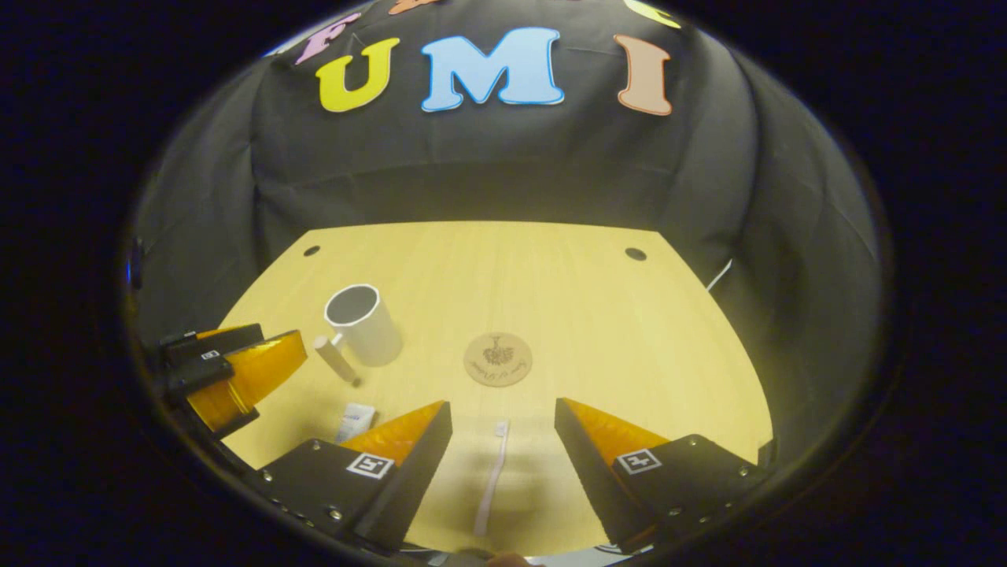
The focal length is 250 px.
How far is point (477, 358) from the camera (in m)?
0.305
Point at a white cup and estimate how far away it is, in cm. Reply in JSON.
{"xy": [379, 345], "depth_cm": 26.4}
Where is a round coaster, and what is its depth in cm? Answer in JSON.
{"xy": [498, 353], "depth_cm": 31.3}
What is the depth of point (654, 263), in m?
0.498
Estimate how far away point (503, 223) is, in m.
0.672
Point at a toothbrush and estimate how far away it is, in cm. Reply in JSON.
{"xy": [501, 424], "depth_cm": 23.5}
